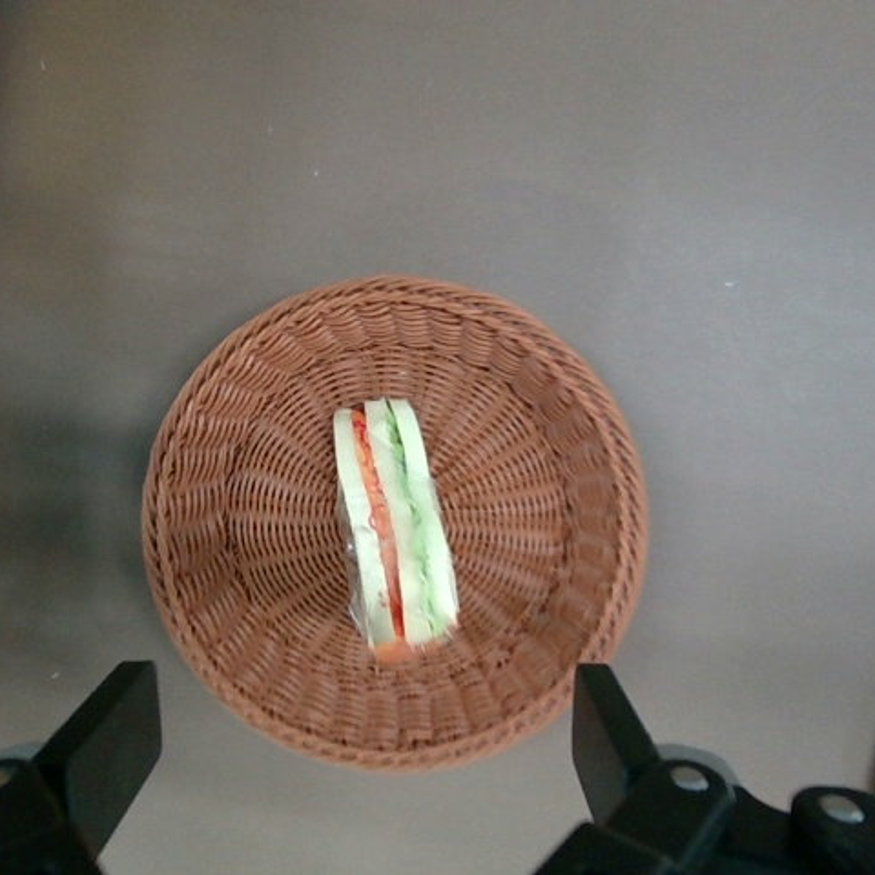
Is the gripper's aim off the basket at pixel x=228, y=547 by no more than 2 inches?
no
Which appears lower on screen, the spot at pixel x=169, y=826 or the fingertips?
The spot at pixel x=169, y=826 is lower in the photo.
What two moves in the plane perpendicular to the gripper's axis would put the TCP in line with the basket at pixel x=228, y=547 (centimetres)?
It's 11.3 centimetres to the left and 6.2 centimetres down in the gripper's frame.
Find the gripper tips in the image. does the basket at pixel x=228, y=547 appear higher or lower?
The basket at pixel x=228, y=547 is higher in the image.
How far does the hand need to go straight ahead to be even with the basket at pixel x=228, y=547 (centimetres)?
Close to 29.1 centimetres.
